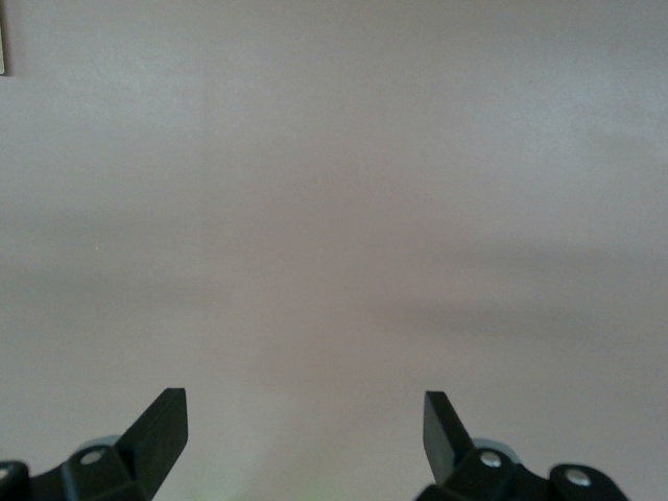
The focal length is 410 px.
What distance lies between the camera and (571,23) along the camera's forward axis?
458 millimetres

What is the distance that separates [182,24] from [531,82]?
41.5 centimetres

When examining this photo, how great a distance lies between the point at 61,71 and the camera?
1.571ft

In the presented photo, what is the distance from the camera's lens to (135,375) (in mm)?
576

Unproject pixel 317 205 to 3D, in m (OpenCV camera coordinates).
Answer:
(-0.024, -0.060, 0.513)

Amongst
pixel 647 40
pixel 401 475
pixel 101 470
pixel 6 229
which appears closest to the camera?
pixel 101 470

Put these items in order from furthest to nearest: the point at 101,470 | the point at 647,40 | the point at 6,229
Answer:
1. the point at 6,229
2. the point at 647,40
3. the point at 101,470

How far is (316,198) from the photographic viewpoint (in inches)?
20.12

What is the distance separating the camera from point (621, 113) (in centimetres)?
48.1

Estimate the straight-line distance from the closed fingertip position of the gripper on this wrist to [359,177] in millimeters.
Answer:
374

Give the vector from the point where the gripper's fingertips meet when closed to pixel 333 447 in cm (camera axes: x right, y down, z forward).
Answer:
(0.6, 23.2, 43.6)

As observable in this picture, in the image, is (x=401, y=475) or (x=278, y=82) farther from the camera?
(x=401, y=475)

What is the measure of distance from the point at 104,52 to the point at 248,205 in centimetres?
24.3

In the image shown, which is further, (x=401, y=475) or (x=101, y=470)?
(x=401, y=475)

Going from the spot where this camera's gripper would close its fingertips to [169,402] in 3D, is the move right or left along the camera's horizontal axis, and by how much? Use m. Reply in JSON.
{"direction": "left", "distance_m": 0.046}

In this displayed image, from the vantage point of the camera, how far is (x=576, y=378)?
567mm

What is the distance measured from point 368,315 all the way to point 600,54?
42.0 cm

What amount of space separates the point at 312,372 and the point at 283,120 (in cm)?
34.0

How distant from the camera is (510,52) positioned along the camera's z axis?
1.529 ft

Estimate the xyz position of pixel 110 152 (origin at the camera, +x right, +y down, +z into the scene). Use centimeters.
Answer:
(-28.3, -12.4, 50.1)

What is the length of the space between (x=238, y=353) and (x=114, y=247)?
218mm

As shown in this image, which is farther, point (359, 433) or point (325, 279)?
point (359, 433)

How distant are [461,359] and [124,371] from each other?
47.9cm

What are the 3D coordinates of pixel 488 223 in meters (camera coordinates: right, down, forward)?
(0.195, -0.036, 0.515)

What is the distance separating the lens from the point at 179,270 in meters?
0.54

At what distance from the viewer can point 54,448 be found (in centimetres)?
60.9

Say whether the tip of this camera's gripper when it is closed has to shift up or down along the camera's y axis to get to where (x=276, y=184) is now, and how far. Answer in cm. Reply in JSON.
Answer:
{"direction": "up", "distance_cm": 14.5}
